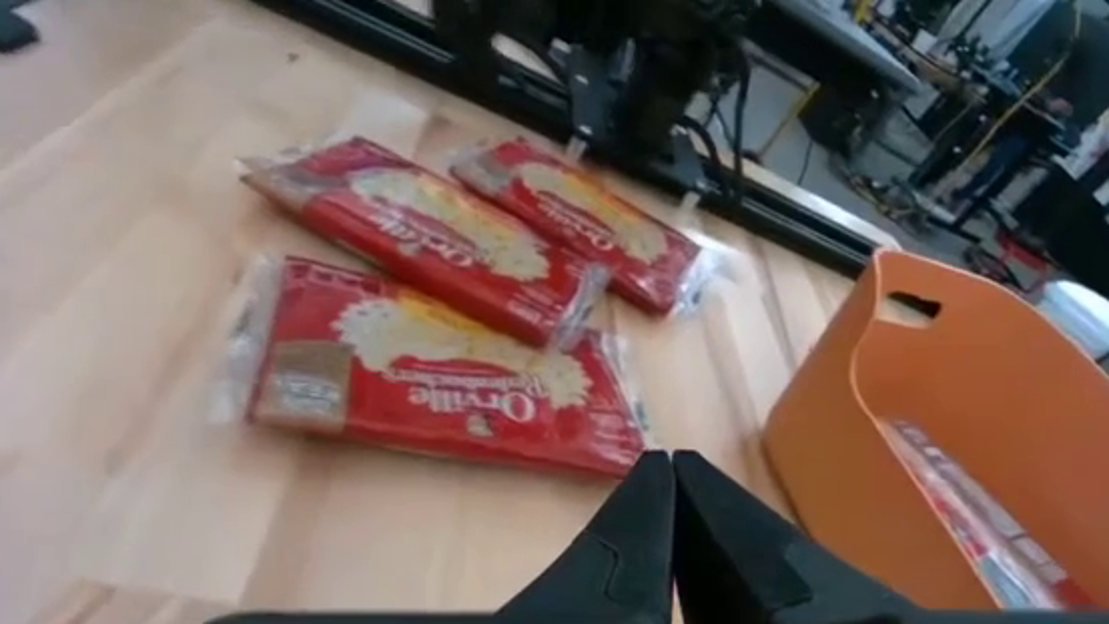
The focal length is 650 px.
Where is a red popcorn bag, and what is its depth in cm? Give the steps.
Position in the image: (363, 197)
Edges: (285, 155), (584, 318)
Size in pixels = sqrt((584 - 285)**2 + (318 - 155)**2) = 341 px
Actual size ~ 16.3 cm
Distance = focal length * actual size / size in pixels = 650 * 16.3 / 341 = 31.1 cm
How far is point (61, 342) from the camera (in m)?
0.213
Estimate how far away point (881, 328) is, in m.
0.378
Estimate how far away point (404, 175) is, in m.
0.344
